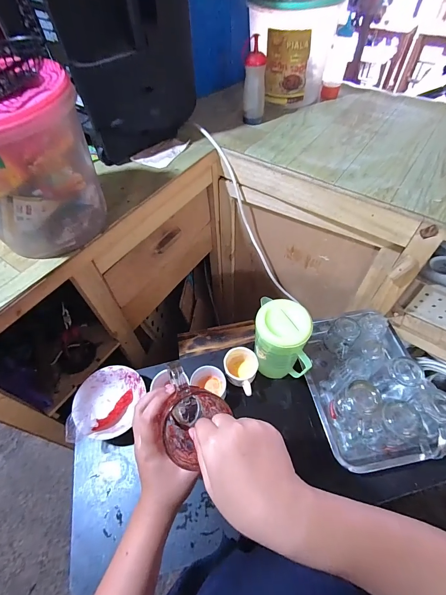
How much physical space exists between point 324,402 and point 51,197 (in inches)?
26.25

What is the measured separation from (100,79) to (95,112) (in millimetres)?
67

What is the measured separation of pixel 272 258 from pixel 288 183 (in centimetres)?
27.3

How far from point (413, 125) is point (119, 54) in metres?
0.75

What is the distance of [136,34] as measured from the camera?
59.0cm

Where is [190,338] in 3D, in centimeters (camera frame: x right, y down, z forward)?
(-10.2, 12.6, 90.5)

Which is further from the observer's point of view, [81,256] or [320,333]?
[320,333]

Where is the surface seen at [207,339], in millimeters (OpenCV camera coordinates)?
(-47, 128, 902)

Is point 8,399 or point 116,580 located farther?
point 8,399

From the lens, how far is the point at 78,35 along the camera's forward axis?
0.55 meters

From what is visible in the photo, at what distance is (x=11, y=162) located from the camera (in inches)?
16.39

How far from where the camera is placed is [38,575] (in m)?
1.03

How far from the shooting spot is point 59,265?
0.56 meters

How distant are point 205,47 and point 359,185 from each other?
0.66 meters

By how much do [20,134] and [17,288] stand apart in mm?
257

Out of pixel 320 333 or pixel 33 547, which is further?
pixel 33 547

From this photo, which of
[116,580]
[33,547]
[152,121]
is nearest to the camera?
[116,580]

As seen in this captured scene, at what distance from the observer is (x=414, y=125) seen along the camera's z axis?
789mm

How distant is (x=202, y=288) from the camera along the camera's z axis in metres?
1.10

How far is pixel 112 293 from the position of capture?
0.70 metres

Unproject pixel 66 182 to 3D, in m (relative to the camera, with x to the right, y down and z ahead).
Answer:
(-0.262, -0.192, 0.490)

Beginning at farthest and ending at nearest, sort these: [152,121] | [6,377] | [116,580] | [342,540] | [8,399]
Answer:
[152,121]
[6,377]
[8,399]
[116,580]
[342,540]

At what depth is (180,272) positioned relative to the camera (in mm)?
923
